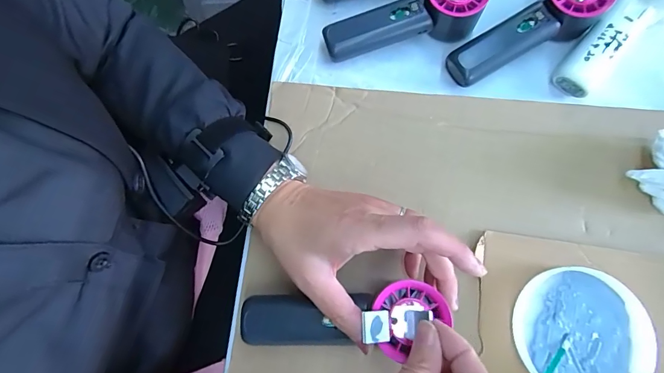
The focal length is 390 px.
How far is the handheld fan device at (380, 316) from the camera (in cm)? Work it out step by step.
Endpoints: (239, 322), (452, 322)
Real span ~ 15.9 cm
Span in pixels = 452 - 239 = 213 px
Distance from the camera = focal length * real span / span in pixels = 390 * 15.9 / 213 = 29.1 cm
